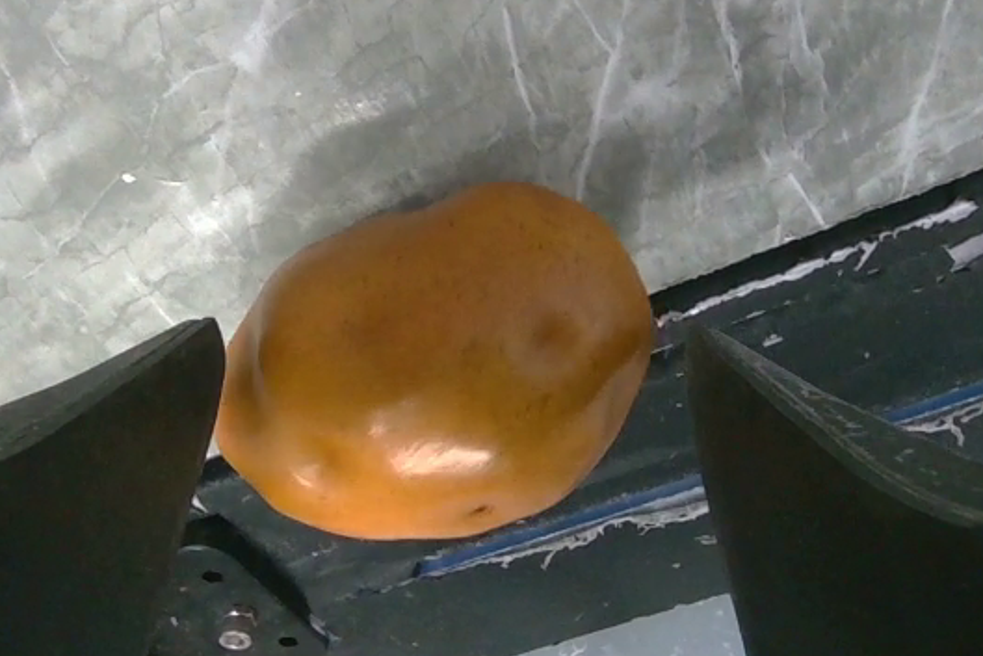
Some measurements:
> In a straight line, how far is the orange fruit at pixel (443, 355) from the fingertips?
0.009 m.
